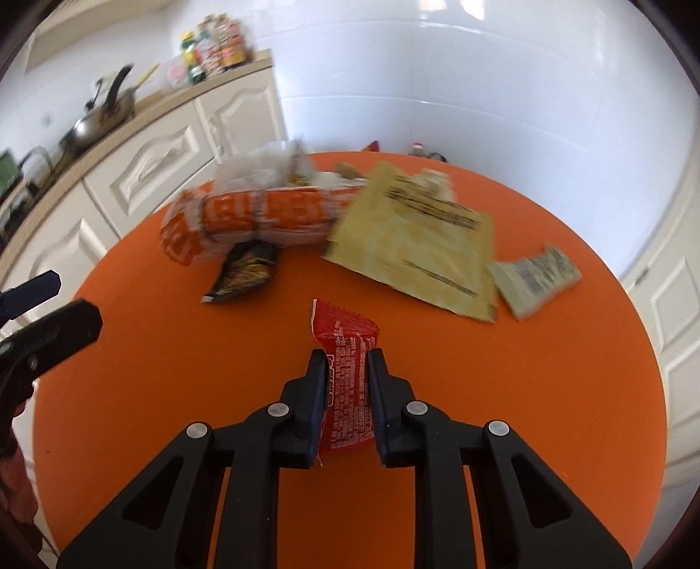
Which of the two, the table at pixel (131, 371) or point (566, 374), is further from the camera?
The table at pixel (131, 371).
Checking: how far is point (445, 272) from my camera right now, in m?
About 0.145 meters.
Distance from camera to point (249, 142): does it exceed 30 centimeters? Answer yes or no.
Yes.
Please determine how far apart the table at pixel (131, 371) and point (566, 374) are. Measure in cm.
About 26.1 centimeters.
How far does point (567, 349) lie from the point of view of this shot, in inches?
About 4.5 inches.
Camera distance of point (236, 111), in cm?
About 73.6 centimeters.
